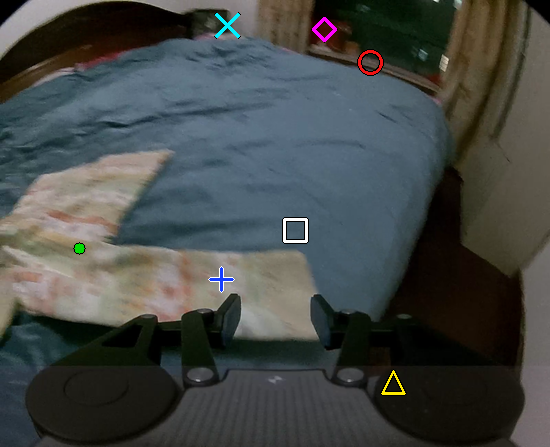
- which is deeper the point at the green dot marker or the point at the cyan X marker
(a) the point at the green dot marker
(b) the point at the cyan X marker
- b
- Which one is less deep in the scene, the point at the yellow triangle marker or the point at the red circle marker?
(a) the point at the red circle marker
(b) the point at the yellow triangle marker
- b
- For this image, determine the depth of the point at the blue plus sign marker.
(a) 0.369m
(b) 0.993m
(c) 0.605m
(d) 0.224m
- d
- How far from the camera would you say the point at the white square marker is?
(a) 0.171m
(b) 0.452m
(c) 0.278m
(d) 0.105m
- c
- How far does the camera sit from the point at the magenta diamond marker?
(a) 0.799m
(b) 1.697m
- b
